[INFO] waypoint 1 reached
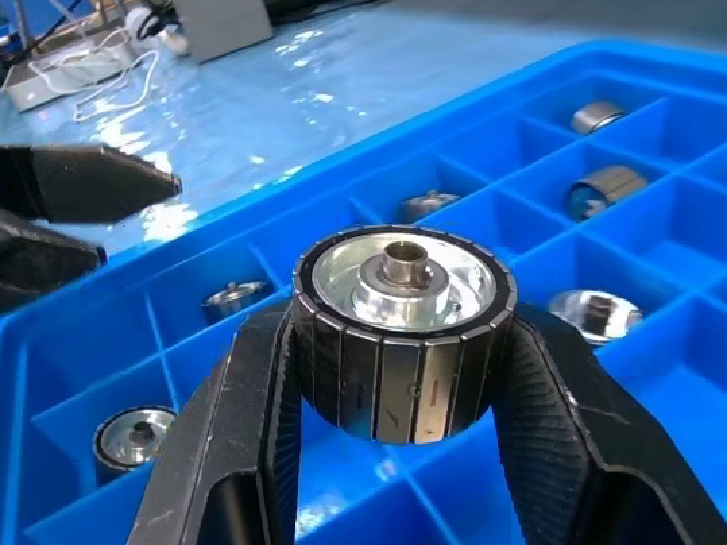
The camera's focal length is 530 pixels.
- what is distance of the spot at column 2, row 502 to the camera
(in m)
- The camera is 0.160 m from the spot at column 2, row 502.
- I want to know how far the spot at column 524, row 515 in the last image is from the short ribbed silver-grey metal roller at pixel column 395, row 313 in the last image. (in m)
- Around 0.034 m.
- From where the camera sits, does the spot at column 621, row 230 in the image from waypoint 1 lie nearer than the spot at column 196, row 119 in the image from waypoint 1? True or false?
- True.
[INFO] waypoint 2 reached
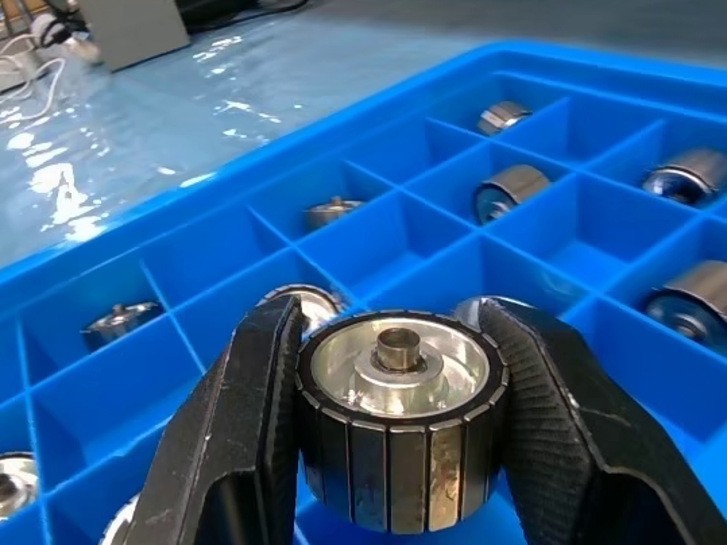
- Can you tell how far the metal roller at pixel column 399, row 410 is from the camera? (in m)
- Somewhere near 0.075 m.
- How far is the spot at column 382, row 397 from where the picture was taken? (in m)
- I'd estimate 0.076 m.
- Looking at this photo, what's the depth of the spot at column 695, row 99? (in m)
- Close to 0.225 m.
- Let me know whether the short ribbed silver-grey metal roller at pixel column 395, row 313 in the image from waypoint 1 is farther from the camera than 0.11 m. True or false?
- False.
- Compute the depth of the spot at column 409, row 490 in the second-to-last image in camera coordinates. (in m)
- About 0.141 m from the camera.
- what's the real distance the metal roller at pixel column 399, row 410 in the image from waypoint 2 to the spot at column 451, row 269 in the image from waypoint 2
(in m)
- Best guess: 0.124 m.
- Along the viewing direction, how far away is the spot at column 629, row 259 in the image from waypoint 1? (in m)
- Roughly 0.193 m from the viewpoint.
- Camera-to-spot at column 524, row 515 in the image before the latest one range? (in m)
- Maybe 0.076 m.
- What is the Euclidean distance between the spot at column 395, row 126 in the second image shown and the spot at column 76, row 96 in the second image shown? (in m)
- Somewhere around 0.561 m.
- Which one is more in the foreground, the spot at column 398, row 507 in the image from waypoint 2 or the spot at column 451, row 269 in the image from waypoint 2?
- I'd say the spot at column 398, row 507 in the image from waypoint 2.
